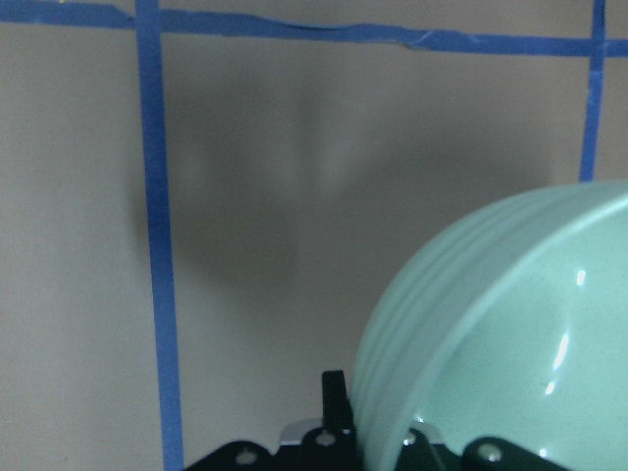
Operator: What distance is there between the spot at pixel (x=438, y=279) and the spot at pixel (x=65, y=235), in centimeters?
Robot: ~15.9 centimeters
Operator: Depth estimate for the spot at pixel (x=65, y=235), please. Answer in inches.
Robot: ~7.7 inches
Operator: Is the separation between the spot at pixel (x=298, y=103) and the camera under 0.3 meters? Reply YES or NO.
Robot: YES
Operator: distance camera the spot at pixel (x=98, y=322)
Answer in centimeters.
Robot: ~20.7 centimeters
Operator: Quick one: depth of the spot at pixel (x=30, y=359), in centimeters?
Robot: ~20.3 centimeters
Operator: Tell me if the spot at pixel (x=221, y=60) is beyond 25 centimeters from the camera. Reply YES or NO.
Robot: NO
